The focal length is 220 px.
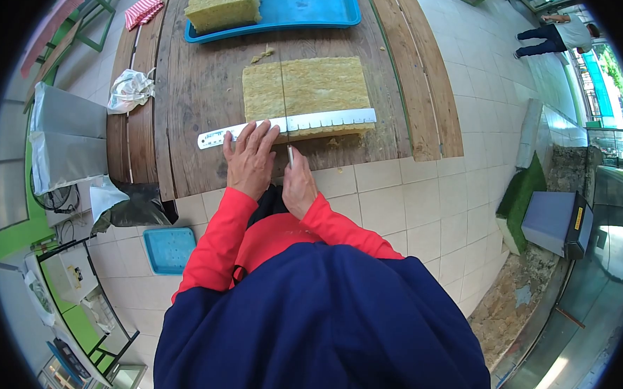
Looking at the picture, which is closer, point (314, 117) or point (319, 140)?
point (314, 117)

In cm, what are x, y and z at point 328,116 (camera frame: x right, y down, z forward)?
(2.9, -14.0, 36.5)

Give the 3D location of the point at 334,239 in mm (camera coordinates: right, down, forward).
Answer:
(39, 74, 353)

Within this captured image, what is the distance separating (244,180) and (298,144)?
15.3cm

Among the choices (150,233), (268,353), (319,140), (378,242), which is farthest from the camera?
(150,233)

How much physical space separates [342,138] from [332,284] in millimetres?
305

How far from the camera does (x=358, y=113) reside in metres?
0.369

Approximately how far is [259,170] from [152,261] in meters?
1.323

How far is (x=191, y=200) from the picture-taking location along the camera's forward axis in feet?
3.810

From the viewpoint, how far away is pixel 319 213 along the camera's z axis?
0.366m

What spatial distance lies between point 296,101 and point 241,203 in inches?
7.86

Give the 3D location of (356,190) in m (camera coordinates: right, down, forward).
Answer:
(0.257, -0.022, 1.227)

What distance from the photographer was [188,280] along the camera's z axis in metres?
0.273

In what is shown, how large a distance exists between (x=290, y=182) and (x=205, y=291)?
0.739 ft

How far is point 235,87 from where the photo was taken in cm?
40.3

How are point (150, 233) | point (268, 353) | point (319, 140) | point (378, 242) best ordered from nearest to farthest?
point (268, 353), point (378, 242), point (319, 140), point (150, 233)

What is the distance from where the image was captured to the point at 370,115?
371mm

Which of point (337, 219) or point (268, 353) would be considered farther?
point (337, 219)

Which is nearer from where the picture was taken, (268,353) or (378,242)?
(268,353)

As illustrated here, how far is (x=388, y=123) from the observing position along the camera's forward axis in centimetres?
45.1

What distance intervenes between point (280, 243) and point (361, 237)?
0.151 m

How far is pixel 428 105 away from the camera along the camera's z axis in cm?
75.8

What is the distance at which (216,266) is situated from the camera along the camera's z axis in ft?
0.967
